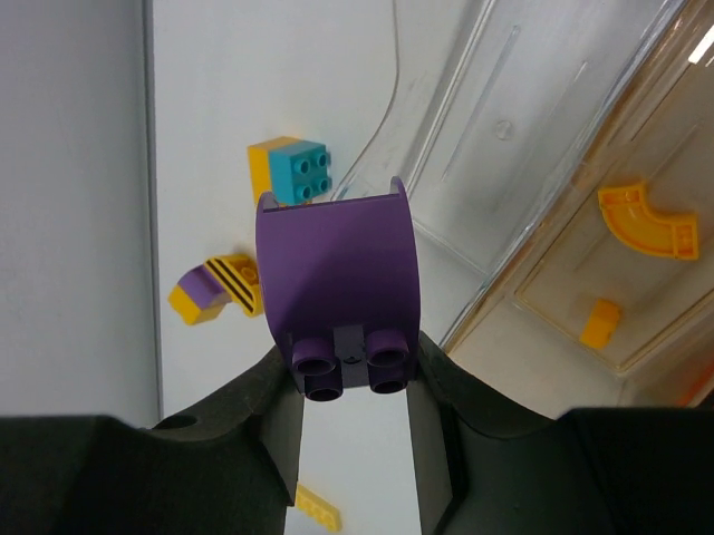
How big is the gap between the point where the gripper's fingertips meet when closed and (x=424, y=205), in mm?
121

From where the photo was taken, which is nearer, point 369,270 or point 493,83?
point 369,270

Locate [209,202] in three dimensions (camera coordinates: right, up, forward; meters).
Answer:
(-0.134, 0.060, 0.382)

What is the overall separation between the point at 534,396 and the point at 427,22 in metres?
0.208

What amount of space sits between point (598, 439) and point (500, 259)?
204 mm

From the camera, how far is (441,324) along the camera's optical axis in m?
0.276

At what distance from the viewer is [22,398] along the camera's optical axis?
1.879ft

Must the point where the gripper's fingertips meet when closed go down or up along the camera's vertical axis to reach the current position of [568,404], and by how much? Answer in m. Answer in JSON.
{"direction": "down", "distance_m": 0.051}

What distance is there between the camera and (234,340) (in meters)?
0.462

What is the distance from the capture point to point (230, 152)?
33.6 centimetres

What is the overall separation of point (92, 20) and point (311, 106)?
242 millimetres

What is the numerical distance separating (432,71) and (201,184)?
24.0 cm

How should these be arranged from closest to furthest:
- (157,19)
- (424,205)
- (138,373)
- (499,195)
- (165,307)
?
(499,195) → (424,205) → (157,19) → (165,307) → (138,373)

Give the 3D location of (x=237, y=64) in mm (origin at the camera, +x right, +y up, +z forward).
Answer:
(-84, 139, 292)

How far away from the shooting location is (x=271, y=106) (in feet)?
0.946

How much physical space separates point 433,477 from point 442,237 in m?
0.172

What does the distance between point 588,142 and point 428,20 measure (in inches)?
3.63

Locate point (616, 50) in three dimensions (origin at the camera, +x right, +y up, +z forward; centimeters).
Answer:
(9.7, 8.4, 16.5)

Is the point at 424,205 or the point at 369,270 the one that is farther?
the point at 424,205

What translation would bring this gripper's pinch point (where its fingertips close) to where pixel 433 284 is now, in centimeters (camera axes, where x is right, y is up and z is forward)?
(4.5, 1.5, 11.8)

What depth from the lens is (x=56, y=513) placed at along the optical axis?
3.0cm

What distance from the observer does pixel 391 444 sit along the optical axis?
365 millimetres

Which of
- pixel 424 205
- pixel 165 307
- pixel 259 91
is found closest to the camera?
pixel 424 205

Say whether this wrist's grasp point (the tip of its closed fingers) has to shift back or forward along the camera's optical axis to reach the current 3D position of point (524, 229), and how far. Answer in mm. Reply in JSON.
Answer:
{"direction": "forward", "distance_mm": 64}

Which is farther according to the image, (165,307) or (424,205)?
(165,307)

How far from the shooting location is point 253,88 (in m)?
0.292

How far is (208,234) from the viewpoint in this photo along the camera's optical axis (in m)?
0.406
